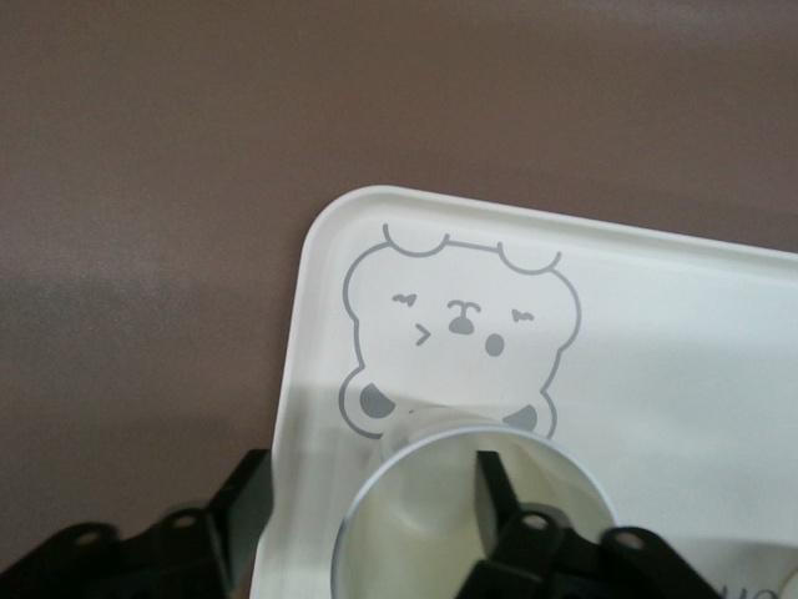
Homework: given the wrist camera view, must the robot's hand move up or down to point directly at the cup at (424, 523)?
Seen from the hand camera, aiming at the cup at (424, 523) calls for a shift down.
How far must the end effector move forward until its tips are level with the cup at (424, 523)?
To be level with the cup at (424, 523), the gripper must still advance 2.5 centimetres.
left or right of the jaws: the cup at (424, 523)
To grasp the cup at (424, 523), the jaws have to slide right.
